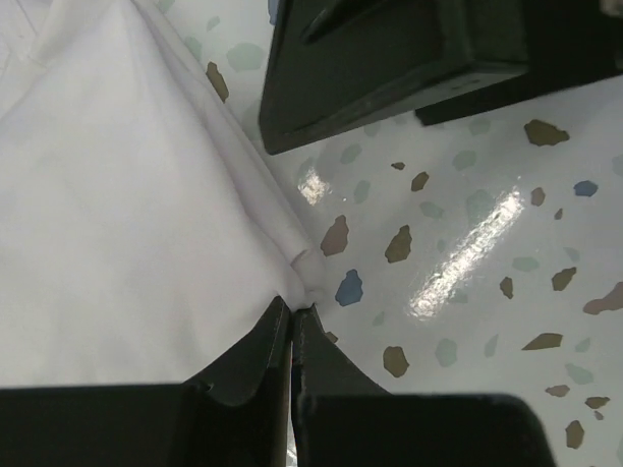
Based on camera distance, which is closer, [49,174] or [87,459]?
[87,459]

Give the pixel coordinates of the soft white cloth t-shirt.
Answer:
(117,228)

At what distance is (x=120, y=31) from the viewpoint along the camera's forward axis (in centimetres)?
18.2

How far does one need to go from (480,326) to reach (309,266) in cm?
8.6

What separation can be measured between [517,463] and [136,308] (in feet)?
0.638

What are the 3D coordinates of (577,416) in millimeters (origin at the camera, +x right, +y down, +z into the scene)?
(126, 87, 183)

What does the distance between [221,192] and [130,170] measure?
51 mm

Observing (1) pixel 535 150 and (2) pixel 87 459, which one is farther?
(1) pixel 535 150

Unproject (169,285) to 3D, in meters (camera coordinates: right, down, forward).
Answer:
(-0.068, 0.025, 0.189)

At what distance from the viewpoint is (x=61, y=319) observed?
0.204 meters

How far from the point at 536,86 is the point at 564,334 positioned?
0.371 ft

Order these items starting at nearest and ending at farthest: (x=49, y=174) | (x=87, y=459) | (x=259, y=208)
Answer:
1. (x=87, y=459)
2. (x=259, y=208)
3. (x=49, y=174)

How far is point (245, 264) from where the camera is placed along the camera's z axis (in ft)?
0.560

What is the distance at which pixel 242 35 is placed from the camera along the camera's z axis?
0.193 metres

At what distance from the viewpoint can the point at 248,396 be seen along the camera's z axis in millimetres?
64

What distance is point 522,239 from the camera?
0.181m

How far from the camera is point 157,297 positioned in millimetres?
191

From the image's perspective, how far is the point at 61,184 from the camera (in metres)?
0.198
